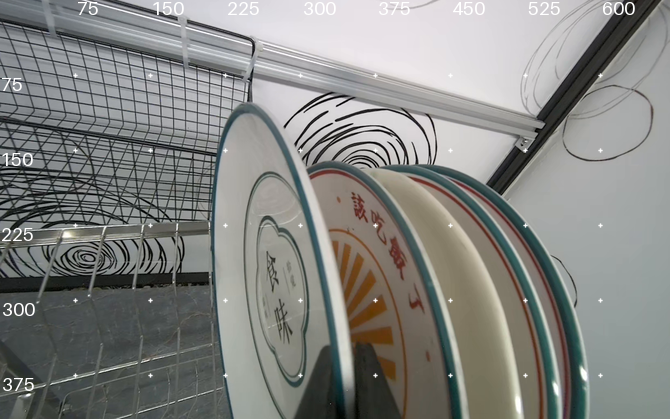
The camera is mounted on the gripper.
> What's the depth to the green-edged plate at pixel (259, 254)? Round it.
7 in, roughly.
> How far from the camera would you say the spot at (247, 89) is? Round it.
About 13 in from the camera.
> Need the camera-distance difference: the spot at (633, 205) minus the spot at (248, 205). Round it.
9 in more distance.
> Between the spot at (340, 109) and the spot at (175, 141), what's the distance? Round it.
Around 9 in.
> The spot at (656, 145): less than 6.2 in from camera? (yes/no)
No.
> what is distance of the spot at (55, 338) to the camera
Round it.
About 17 in from the camera.
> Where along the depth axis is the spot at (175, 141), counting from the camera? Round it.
About 15 in from the camera.
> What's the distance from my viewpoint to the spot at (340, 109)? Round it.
Looks like 17 in.
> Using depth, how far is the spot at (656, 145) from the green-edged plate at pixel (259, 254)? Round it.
Estimated: 22 in.
